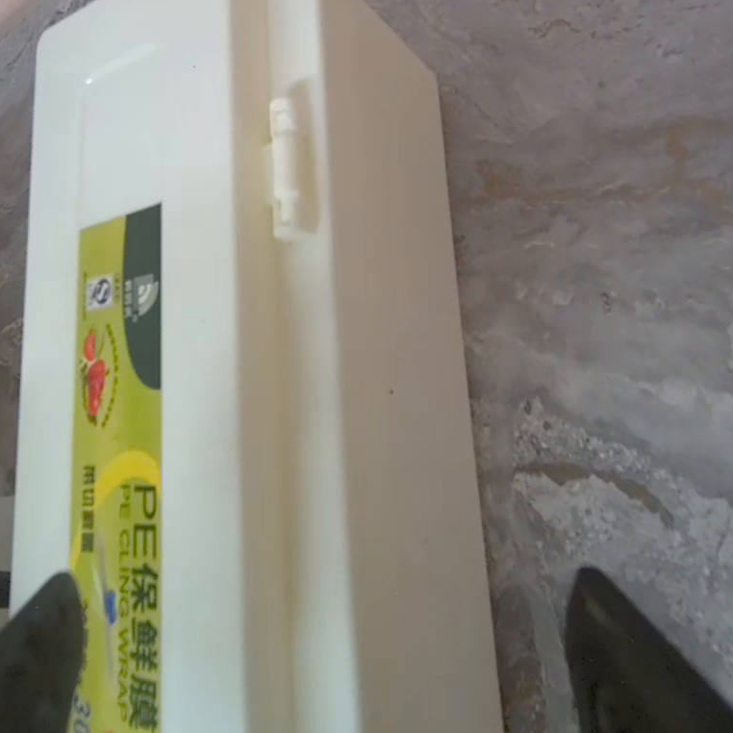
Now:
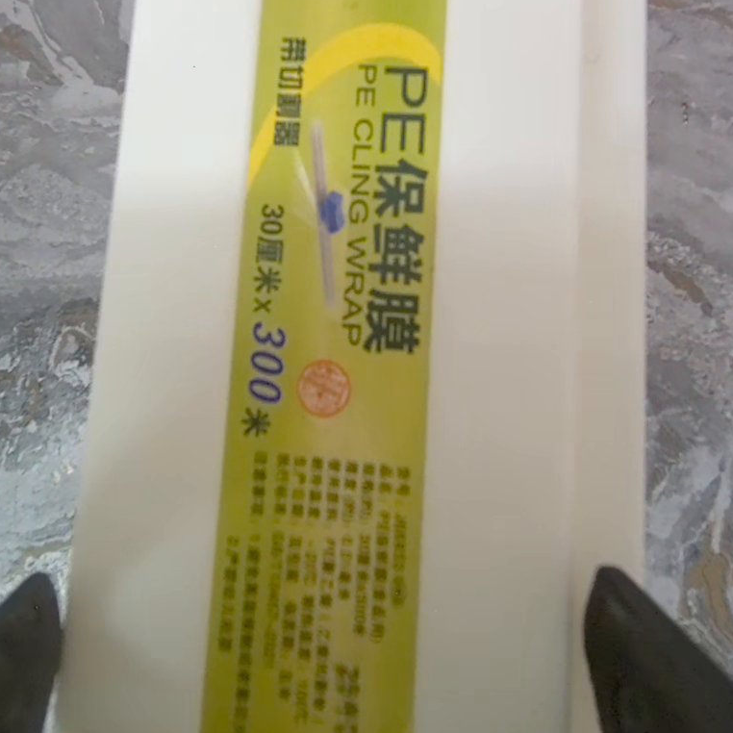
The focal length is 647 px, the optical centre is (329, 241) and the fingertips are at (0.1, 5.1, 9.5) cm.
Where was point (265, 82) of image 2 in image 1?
[76, 502]
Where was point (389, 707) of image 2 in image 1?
out of view
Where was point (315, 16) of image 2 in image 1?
[98, 447]
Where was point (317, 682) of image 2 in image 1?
out of view
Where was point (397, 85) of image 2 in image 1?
[140, 500]
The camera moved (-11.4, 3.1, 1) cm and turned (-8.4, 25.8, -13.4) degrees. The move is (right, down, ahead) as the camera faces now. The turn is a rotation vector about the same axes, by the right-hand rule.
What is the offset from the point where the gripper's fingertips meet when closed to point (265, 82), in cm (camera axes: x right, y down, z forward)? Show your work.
In image 1: (76, 502)
Lens distortion: small
With the camera's turn undone = (76, 502) rotated by (8.4, -25.8, 13.4) degrees = (-409, 346)
Disparity in x = -409 - 265 = -674 px
Pixels from centre = -409 - 329 = -738 px
Depth = (focal length * move right - pixels from centre * move ahead) / disparity = (647 * (-11.4) - (-738) * 1) / (-674) = (-7375.8 - (-738)) / (-674) = -6637.8 / (-674) = 9.8 cm
Right of the camera = (x - centre x) * depth / focal length = (265 - 329) * 9.8 / 647 = -1.0 cm
Down from the camera = (y - centre y) * depth / focal length = (82 - 241) * 9.8 / 647 = -2.4 cm
Offset = (right, down, depth) - fingertips = (-1.0, -2.4, 9.8) - (0.1, 5.1, 9.5) = (-1.1, -7.5, 0.3) cm
Would the fingertips close on that exact spot? no
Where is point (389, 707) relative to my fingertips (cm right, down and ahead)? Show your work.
In image 1: out of view, so can't triangulate
Estimated depth: about 8.8 cm
Right of the camera: about 0.8 cm
Down from the camera: about 5.9 cm
Offset = (right, down, depth) - fingertips = (0.8, 5.9, 8.8) - (0.1, 5.1, 9.5) = (0.7, 0.8, -0.7) cm
Would the fingertips close on that exact spot? yes
